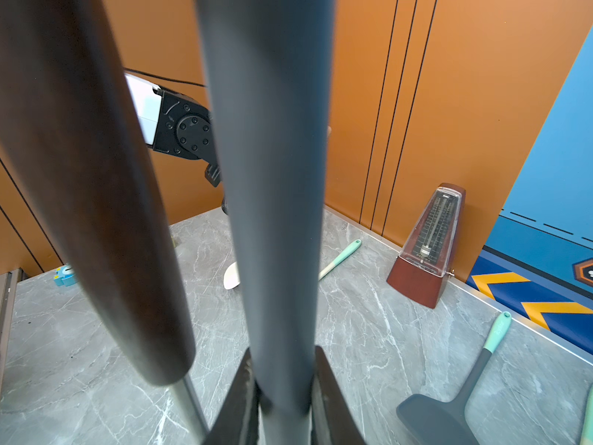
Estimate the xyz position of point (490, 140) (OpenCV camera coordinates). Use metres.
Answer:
(0.335, -0.133, 0.445)

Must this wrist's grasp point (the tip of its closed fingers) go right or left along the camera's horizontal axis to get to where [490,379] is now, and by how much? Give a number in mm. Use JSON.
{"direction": "right", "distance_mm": 286}

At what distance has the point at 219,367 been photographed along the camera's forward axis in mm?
376

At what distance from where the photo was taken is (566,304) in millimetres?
450

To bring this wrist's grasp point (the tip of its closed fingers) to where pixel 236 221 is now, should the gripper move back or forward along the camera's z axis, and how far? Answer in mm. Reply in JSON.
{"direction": "back", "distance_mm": 40}

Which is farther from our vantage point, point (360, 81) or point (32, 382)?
point (360, 81)

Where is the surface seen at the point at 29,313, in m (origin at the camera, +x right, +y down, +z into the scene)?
(-0.487, 0.155, 0.434)

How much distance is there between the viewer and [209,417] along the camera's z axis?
0.327m

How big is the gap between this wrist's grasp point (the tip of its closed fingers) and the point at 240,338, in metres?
0.355

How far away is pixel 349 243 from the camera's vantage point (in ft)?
2.052

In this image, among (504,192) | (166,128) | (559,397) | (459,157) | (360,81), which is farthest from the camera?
(360,81)

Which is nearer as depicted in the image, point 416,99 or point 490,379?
point 490,379

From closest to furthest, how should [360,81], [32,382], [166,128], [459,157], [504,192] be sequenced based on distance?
[166,128] → [32,382] → [504,192] → [459,157] → [360,81]

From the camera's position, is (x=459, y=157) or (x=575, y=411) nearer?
(x=575, y=411)

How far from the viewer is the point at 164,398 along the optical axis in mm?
339

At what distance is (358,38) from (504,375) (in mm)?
633

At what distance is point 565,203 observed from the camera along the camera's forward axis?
40.7 centimetres

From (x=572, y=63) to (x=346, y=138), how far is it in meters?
0.397

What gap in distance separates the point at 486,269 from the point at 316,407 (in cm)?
58.7

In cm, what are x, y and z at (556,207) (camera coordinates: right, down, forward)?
(41.2, -2.2, 41.5)

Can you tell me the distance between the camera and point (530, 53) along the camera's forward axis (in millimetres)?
374

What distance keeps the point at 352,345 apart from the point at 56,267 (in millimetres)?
686

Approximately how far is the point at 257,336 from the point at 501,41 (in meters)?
0.540

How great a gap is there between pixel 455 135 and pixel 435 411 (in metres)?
0.424

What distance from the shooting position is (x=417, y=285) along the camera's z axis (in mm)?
479

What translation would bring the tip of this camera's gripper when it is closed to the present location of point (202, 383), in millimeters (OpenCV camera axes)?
(-132, 167, 261)

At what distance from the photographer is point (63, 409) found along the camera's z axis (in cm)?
32.3
